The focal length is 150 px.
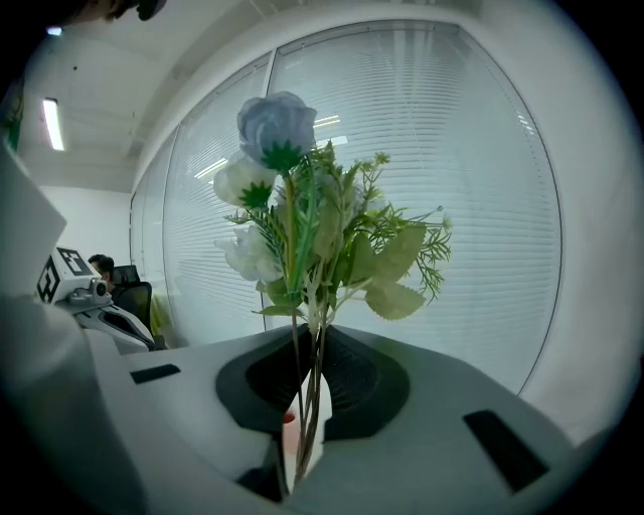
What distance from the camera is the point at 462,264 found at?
0.309 m

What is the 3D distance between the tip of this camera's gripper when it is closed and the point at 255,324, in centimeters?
57.1

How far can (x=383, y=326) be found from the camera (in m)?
0.388

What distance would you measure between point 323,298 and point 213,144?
0.986 metres

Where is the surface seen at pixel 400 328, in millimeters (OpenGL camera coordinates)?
(221, -210, -371)

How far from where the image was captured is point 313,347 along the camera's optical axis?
9.9 cm

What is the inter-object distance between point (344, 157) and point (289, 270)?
43.8cm

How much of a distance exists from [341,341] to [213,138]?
105.6cm

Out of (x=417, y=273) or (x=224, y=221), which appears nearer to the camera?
(x=417, y=273)

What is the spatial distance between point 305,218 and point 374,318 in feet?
1.315

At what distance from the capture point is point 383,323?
38.8 cm

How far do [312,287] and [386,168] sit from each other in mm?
414

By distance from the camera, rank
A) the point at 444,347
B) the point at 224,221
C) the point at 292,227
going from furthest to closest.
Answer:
the point at 224,221
the point at 444,347
the point at 292,227

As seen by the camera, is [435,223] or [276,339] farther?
[435,223]

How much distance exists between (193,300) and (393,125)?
1254mm

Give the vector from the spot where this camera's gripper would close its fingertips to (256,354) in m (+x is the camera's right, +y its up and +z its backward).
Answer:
(-0.024, 0.005, 0.045)

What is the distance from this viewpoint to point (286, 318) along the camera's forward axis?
0.508m

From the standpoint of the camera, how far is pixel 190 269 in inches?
28.38

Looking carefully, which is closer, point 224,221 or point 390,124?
point 390,124

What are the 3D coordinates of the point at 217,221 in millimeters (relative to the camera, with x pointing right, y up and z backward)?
(-467, 142, -599)

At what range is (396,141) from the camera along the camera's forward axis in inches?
13.74

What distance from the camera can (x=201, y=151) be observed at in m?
0.654

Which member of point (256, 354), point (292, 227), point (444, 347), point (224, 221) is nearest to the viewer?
point (256, 354)

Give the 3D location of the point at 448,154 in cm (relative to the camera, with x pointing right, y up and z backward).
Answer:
(34.8, 27.3, -30.1)

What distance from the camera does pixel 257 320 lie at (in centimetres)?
54.9

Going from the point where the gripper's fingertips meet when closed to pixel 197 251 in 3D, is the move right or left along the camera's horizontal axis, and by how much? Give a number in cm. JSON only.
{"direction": "left", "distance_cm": 65.2}

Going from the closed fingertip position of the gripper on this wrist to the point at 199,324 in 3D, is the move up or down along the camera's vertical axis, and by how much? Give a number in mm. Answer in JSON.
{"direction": "down", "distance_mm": 387}
